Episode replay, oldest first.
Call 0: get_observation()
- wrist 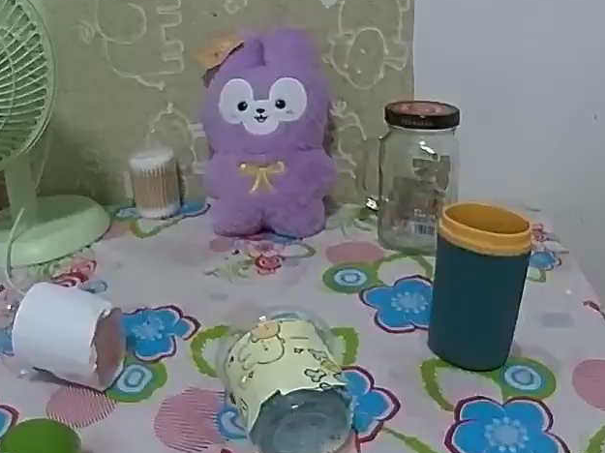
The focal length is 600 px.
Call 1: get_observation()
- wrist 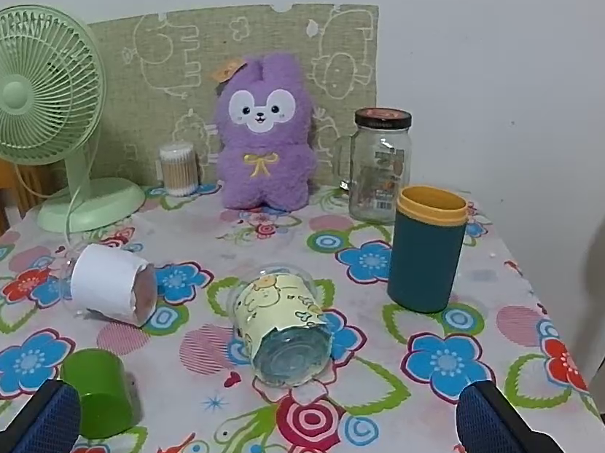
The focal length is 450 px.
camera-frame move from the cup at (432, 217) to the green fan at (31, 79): 16.7 inches to the left, 7.1 inches up and 3.7 inches forward
